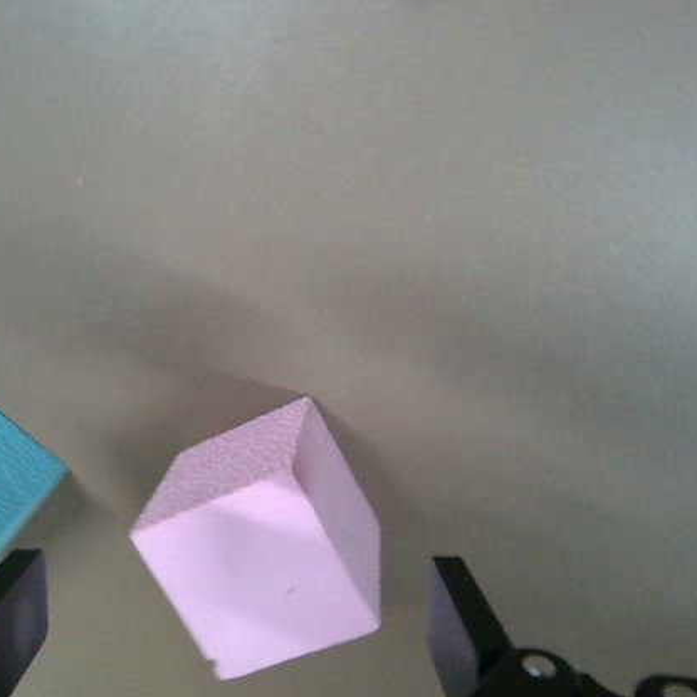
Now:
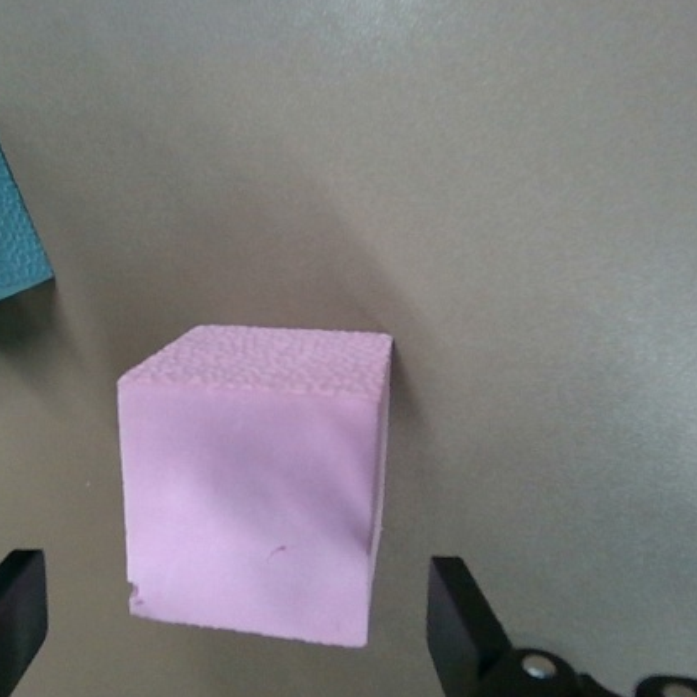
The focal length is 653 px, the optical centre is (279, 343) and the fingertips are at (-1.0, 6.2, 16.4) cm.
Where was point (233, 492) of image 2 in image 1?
[241, 568]
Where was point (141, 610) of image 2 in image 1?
[228, 674]
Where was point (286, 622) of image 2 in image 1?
[319, 636]
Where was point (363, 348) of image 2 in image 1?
[287, 422]
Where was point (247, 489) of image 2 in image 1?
[249, 562]
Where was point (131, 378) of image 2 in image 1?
[138, 530]
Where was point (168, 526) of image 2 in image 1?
[213, 611]
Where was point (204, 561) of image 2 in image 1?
[247, 622]
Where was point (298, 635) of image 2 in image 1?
[332, 642]
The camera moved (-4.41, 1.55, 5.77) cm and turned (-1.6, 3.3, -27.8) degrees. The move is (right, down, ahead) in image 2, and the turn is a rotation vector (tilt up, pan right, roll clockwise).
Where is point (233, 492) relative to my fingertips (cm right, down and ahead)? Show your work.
Match in image 1: (241, 568)
Lens distortion: small
Without the rotation = (241, 568) rotated by (1.6, -3.3, 27.8) degrees = (108, 498)
Shift in x = 108 − 233 = -125 px
Pixels from centre = 108 − 279 = -171 px
Depth = (focal length × move right − pixels from centre × move ahead) ÷ shift = (653 × (-4.41) − (-171) × 5.77) ÷ (-125) = (-2879.73 − (-986.67)) ÷ (-125) = -1893.06 ÷ (-125) = 15.1 cm
Right of the camera = (x − centre x) × depth ÷ focal length = (233 − 279) × 15.1 ÷ 653 = -1.1 cm
Down from the camera = (y − centre y) × depth ÷ focal length = (492 − 343) × 15.1 ÷ 653 = 3.4 cm
Offset = (right, down, depth) − fingertips = (-1.1, 3.4, 15.1) − (-1.0, 6.2, 16.4) = (-0.1, -2.8, -1.3) cm
Is that point where the fingertips would close? no
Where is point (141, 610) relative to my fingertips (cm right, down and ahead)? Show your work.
Match in image 1: (228, 674)
Lens distortion: small
Without the rotation = (228, 674) rotated by (1.6, -3.3, 27.8) degrees = (48, 586)
Shift in x = 48 − 141 = -93 px
Pixels from centre = 48 − 279 = -231 px
Depth = (focal length × move right − pixels from centre × move ahead) ÷ shift = (653 × (-4.41) − (-231) × 5.77) ÷ (-93) = (-2879.73 − (-1332.87)) ÷ (-93) = -1546.86 ÷ (-93) = 16.6 cm
Right of the camera = (x − centre x) × depth ÷ focal length = (141 − 279) × 16.6 ÷ 653 = -3.5 cm
Down from the camera = (y − centre y) × depth ÷ focal length = (610 − 343) × 16.6 ÷ 653 = 6.8 cm
Offset = (right, down, depth) − fingertips = (-3.5, 6.8, 16.6) − (-1.0, 6.2, 16.4) = (-2.5, 0.6, 0.2) cm
Is that point where the fingertips would close? maybe
